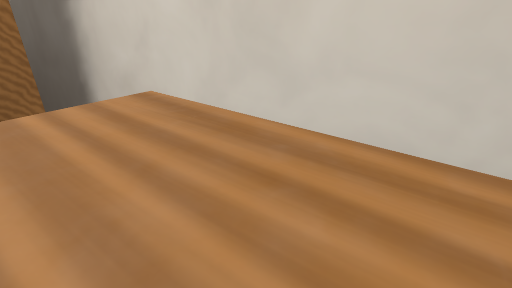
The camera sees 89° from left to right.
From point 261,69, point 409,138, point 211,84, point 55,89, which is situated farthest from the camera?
point 55,89

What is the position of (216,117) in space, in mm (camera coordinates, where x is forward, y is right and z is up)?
(313, -47, 32)

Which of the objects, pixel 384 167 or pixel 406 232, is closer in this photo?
pixel 406 232

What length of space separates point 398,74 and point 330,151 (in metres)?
0.489

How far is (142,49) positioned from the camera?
1.127m

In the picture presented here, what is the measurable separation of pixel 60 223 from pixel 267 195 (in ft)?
0.395

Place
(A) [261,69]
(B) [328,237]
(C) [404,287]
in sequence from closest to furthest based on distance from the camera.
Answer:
(C) [404,287]
(B) [328,237]
(A) [261,69]

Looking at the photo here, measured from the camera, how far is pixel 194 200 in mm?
167

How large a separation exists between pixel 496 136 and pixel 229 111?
578 millimetres

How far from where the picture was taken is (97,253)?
5.00 inches

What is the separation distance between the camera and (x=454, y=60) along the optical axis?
0.543 meters

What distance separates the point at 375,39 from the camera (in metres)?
0.612

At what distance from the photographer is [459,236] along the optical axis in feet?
0.469

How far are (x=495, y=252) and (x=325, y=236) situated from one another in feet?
0.281

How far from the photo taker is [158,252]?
0.422ft

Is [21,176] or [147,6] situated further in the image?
[147,6]

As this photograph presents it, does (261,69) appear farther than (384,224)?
Yes

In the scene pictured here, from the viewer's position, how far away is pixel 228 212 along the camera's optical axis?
0.157m

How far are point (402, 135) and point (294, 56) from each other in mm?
355

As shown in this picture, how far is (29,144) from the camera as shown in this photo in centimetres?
23.5

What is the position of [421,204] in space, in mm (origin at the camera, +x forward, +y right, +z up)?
(168, 107, -39)

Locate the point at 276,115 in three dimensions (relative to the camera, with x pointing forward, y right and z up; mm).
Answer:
(844, 66, 92)

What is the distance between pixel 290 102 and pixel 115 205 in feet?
2.252
